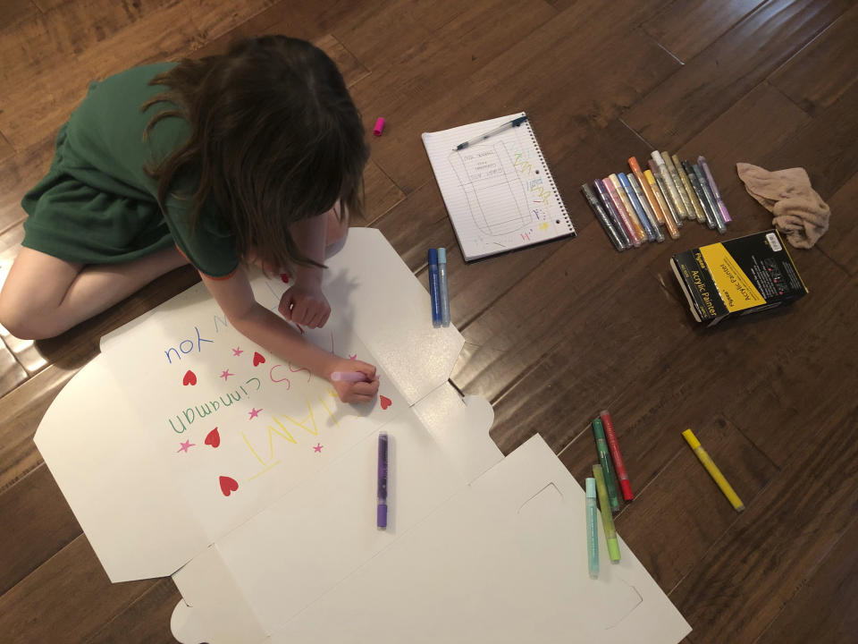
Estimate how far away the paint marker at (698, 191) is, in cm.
98.7
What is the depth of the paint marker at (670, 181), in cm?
98.3
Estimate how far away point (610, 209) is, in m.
0.960
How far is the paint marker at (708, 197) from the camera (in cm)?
98.4
